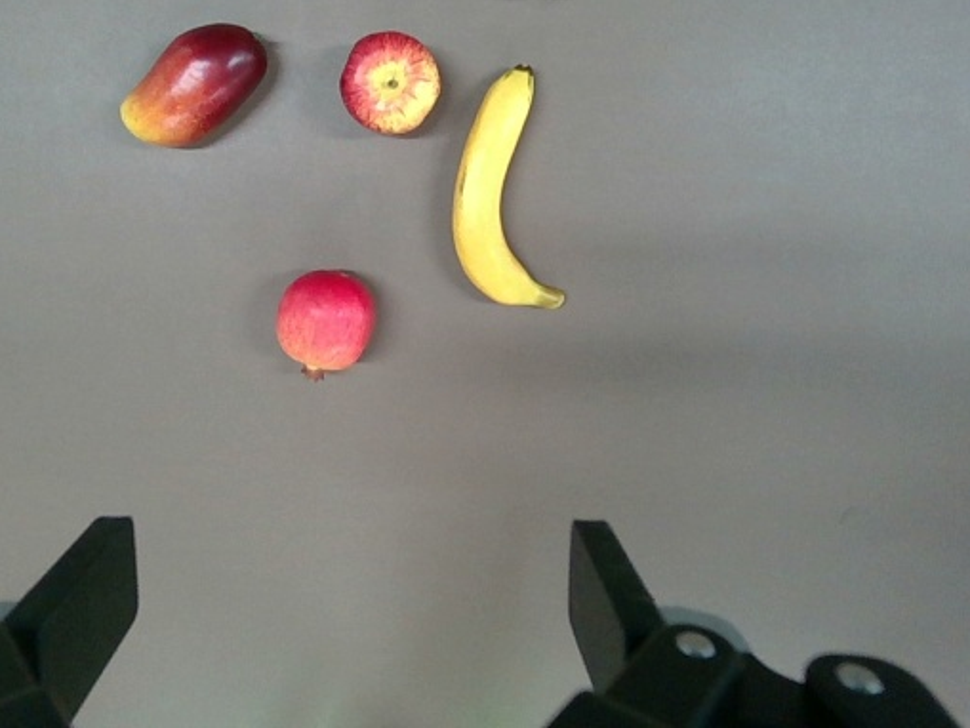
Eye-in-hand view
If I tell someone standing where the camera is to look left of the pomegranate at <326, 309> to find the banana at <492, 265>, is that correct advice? No
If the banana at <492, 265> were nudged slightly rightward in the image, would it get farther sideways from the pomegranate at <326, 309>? Yes
